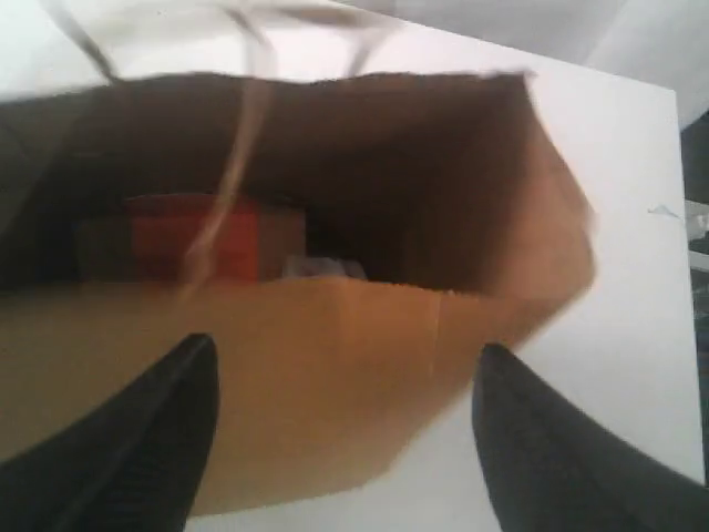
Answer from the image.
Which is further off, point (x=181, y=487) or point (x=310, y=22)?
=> point (x=310, y=22)
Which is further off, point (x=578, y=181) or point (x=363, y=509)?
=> point (x=578, y=181)
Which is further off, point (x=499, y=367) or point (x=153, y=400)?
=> point (x=499, y=367)
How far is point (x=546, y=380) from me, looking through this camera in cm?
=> 43.4 centimetres
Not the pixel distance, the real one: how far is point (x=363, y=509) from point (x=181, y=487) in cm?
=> 32.0 centimetres
